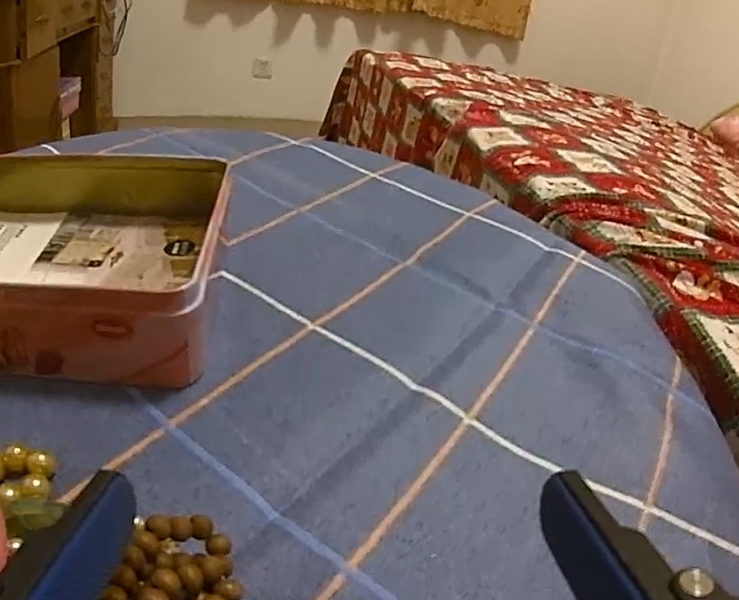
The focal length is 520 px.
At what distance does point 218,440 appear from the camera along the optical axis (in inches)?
7.36

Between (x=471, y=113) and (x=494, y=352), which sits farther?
(x=471, y=113)

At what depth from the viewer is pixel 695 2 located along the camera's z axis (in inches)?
81.79

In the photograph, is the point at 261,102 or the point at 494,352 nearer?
the point at 494,352

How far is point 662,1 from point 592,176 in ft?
8.76

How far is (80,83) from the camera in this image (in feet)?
5.28

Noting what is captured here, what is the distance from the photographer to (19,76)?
2.996 ft

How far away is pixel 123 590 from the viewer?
0.10 m

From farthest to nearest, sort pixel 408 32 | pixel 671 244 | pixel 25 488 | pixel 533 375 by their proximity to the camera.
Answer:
pixel 408 32 → pixel 671 244 → pixel 533 375 → pixel 25 488

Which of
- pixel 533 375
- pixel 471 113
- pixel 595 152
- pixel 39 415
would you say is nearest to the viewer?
pixel 39 415

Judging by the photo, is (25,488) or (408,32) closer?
(25,488)

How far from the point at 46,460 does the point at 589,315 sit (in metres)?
0.30

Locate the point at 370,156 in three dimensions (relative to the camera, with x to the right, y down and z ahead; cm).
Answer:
(0.2, -13.2, 46.4)

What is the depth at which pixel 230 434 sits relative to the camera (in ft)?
0.63

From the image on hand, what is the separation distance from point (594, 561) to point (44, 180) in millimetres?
354

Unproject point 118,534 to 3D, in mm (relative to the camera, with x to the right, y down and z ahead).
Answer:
(-52, 48, 89)

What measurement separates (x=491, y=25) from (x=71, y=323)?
2.48 metres

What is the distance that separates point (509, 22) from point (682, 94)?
1.08 m

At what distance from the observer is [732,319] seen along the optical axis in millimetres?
358

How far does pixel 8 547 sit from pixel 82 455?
0.07m

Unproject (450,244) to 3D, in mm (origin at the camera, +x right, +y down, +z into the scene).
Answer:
(56, -38, 352)

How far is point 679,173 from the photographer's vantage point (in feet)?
2.78

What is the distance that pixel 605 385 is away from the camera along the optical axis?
24.9 cm
